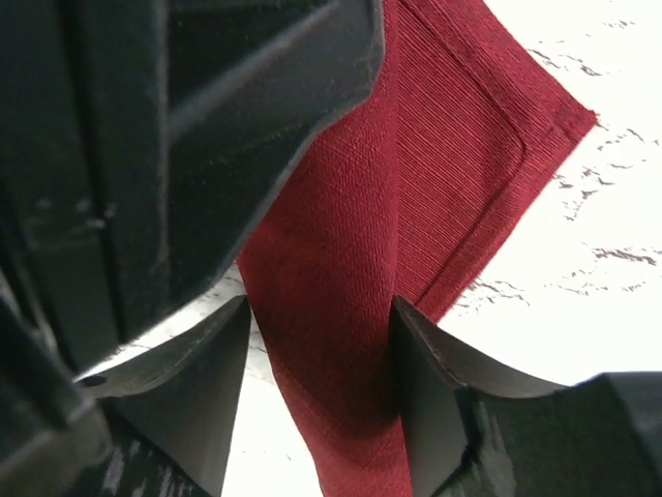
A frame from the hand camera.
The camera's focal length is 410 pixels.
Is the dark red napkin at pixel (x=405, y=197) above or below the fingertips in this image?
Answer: Above.
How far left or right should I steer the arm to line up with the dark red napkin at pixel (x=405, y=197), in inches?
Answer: 1.3 inches to the right.
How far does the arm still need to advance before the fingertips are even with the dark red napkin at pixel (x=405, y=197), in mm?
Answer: 26 millimeters.
